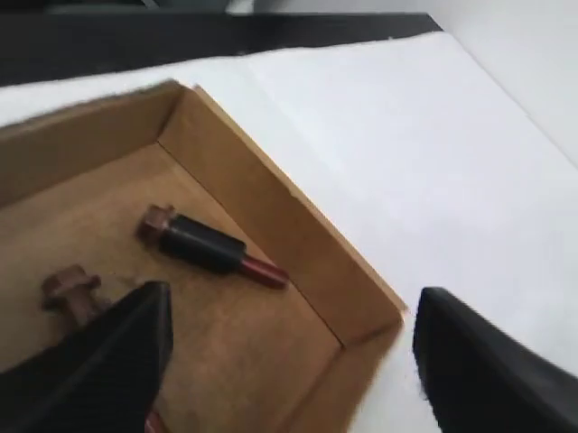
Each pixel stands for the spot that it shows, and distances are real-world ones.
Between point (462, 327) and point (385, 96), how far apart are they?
310mm

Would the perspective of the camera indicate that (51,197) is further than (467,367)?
Yes

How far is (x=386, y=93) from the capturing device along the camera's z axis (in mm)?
383

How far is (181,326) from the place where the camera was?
7.06 inches

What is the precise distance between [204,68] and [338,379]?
19.4 centimetres

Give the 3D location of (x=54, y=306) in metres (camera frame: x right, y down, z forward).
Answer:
(-0.083, 0.038, 0.158)

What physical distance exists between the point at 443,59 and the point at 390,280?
1.089 ft

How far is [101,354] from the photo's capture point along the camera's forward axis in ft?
0.264

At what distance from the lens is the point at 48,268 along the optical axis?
16.6 cm

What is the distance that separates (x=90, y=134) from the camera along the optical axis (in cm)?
17.8

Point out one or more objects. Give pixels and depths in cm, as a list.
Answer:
- box (272, 199): 20.2 cm

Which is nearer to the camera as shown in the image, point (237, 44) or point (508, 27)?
point (237, 44)

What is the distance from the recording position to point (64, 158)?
17.6 centimetres

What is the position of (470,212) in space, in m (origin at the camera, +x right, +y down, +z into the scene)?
(0.138, 0.012, 0.342)

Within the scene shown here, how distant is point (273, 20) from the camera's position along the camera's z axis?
14.00 inches

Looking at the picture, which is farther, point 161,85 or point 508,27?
point 508,27

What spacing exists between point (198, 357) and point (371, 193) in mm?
162

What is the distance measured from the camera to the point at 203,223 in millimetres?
210
